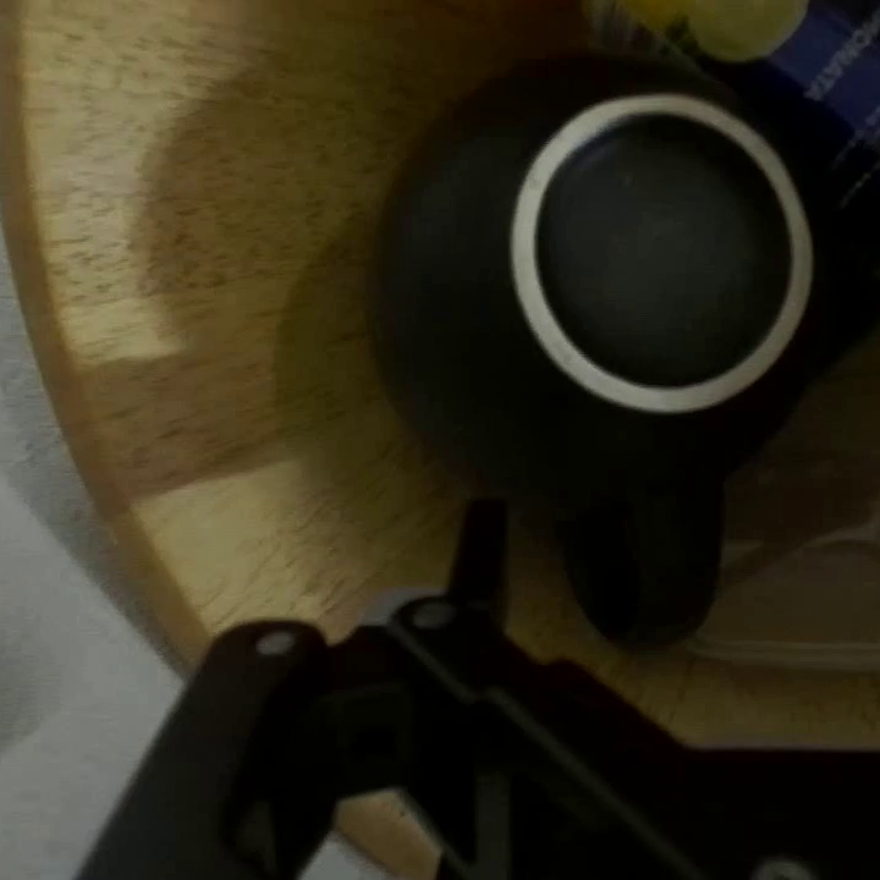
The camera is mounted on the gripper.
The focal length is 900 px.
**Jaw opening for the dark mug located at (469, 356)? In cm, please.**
About 9.0 cm across.

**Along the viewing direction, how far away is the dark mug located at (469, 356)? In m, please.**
Around 0.173 m.

